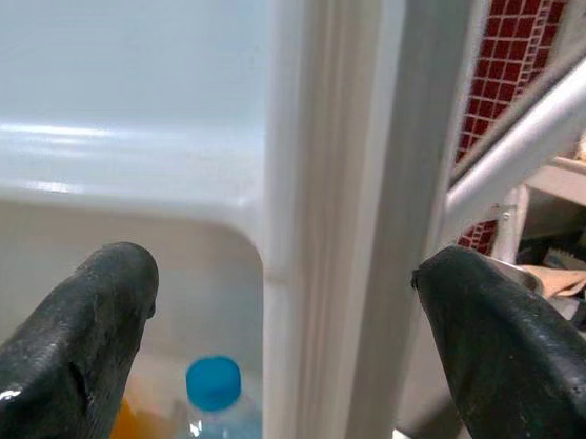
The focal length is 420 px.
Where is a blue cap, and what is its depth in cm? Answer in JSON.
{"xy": [213, 378], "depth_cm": 21.2}
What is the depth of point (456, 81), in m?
0.13
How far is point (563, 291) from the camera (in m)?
1.05
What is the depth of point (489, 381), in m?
0.07
